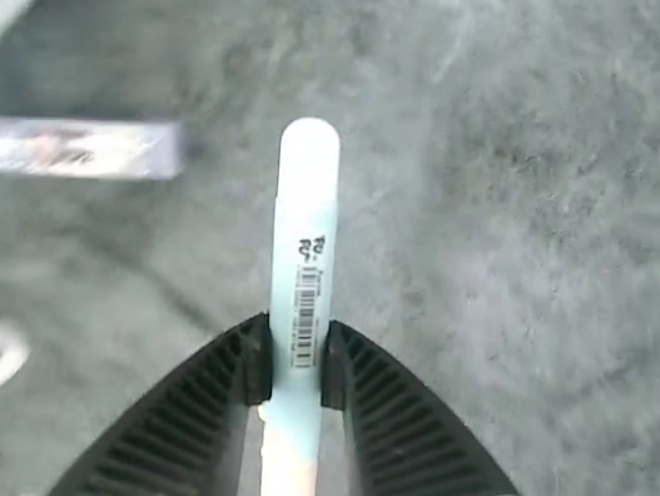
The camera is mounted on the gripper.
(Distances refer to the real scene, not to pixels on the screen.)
Prompt: how far between pixel (511, 365) and pixel (476, 203)
No need to be exact.
Response: 6 cm.

Prompt: What's the distance from my viewpoint to pixel (540, 408)?
1) 12 cm
2) 34 cm
3) 21 cm
4) 56 cm
Response: 3) 21 cm

Prompt: Give me the depth of pixel (125, 331).
1) 20 cm
2) 11 cm
Response: 1) 20 cm

